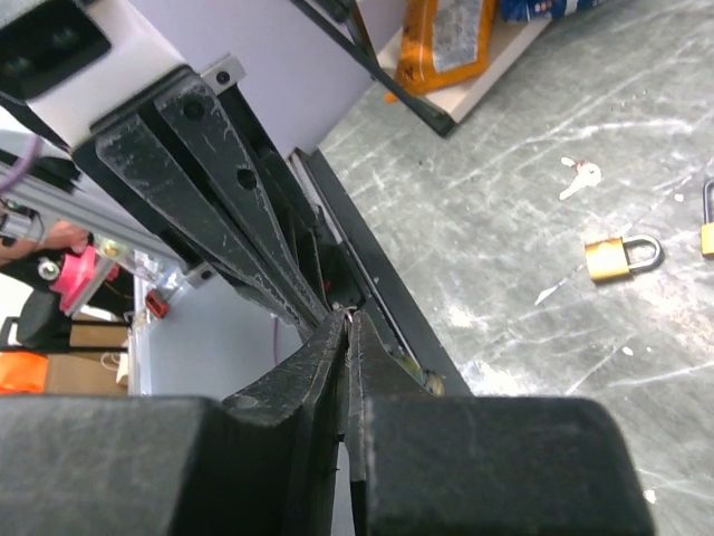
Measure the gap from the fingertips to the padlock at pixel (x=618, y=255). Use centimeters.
32.7 centimeters
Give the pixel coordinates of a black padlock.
I can't spot any black padlock.
